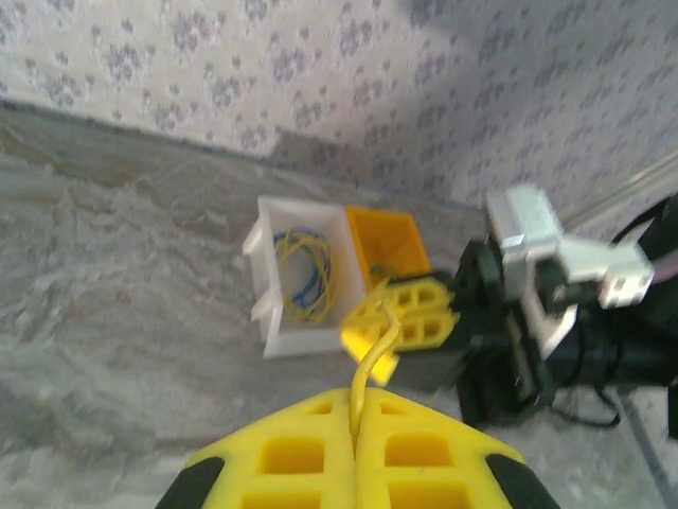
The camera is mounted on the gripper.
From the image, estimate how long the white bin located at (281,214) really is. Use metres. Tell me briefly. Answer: 0.19 metres end to end.
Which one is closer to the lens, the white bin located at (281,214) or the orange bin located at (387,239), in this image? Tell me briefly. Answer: Should be the white bin.
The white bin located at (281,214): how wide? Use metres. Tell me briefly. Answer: Looks like 0.13 metres.
